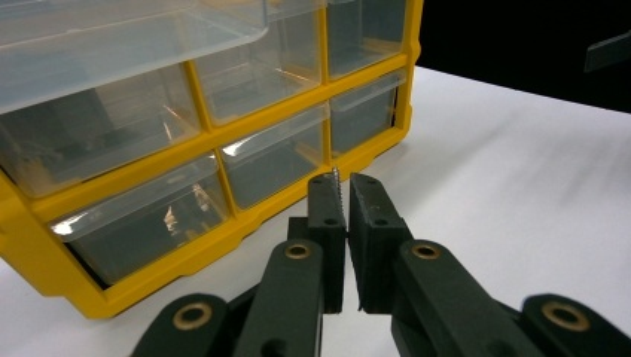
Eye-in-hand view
**Okay, how far behind pixel (302,58) does pixel (606,159) sit (millimeters)?**
109

**Looking at this photo, is pixel (73,329) or pixel (283,283) farther from where the picture was taken?**
pixel (73,329)

**ok so pixel (599,156) and pixel (363,336), which one is further away from the camera in this shot**
pixel (599,156)

**Tell me if pixel (308,162) is nearer to the camera than 200 millimeters. True or false?**
False

